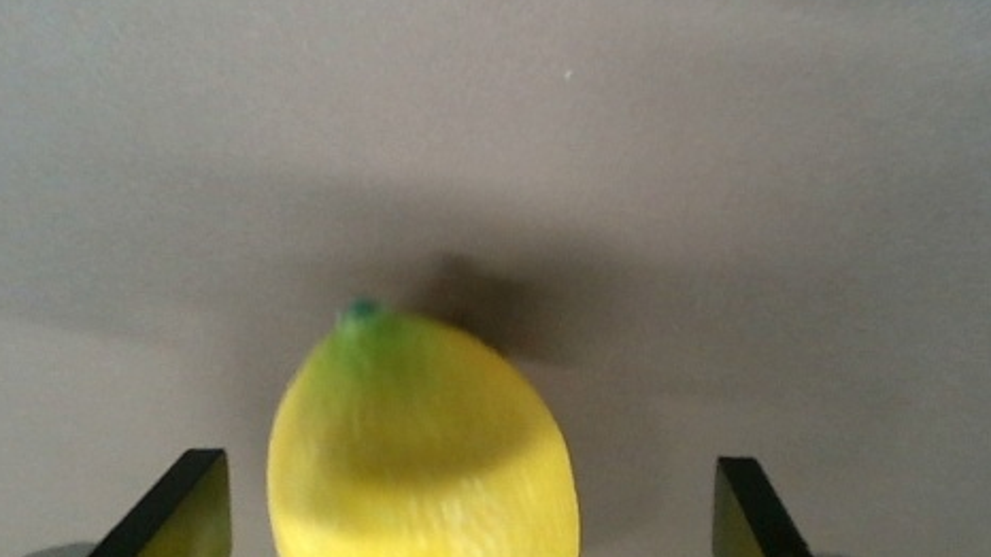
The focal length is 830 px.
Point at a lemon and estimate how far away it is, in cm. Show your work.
Position in the image: (422, 485)
Opposite edges: (269, 494), (575, 494)
Apparent span = 575 - 269 = 306 px
True span: about 5.4 cm
Depth = focal length * true span / apparent span = 830 * 5.4 / 306 = 14.6 cm
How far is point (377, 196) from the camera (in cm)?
17.1
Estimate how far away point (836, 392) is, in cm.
18.1
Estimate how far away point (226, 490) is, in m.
0.150
